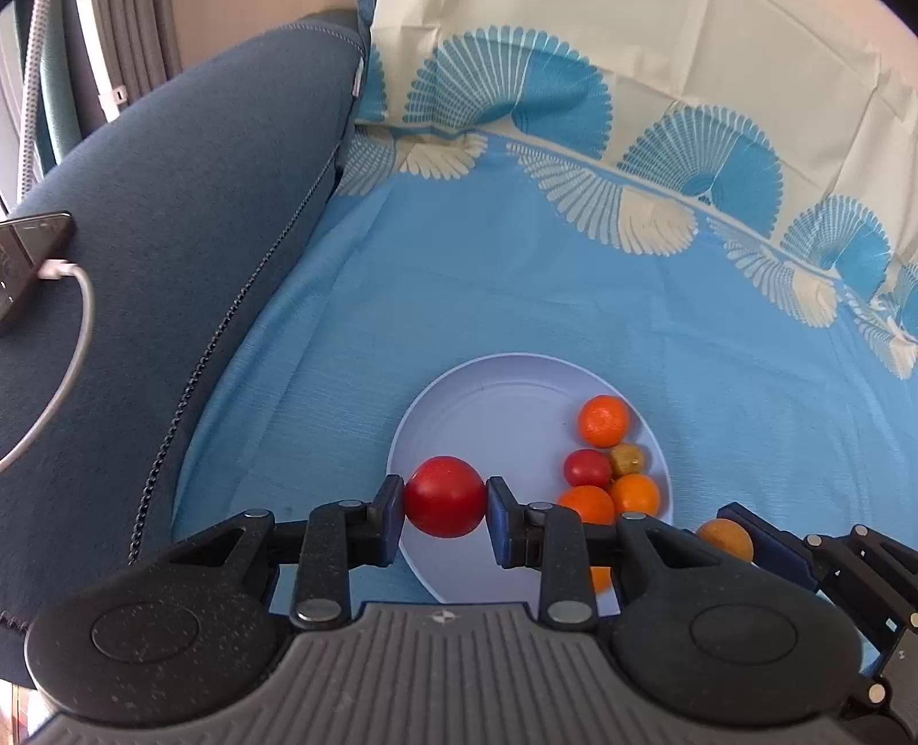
Of the blue sheet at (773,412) and the red tomato at (444,495), the camera is closer to the red tomato.
The real-world distance between the red tomato at (444,495) and the blue sheet at (773,412) is approximately 0.396 metres.
The red tomato at (444,495) is approximately 0.026 metres in width.
